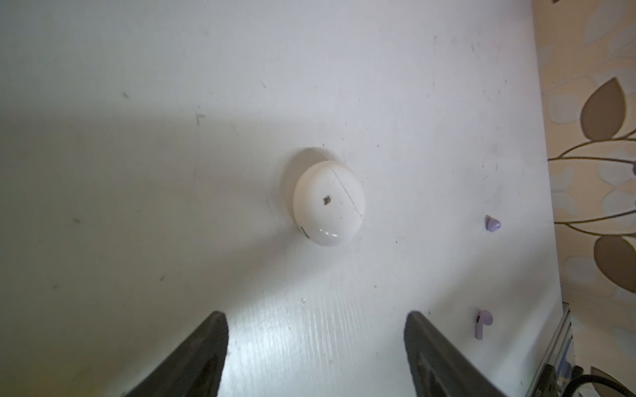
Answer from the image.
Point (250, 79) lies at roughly 12.5 cm from the camera.
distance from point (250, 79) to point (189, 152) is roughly 5.2 cm
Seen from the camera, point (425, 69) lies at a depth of 22.8 cm.
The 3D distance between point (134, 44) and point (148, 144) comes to 4.2 cm.
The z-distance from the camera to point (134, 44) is 9.7 cm.
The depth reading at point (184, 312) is 10.4 cm.
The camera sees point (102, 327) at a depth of 8.8 cm.
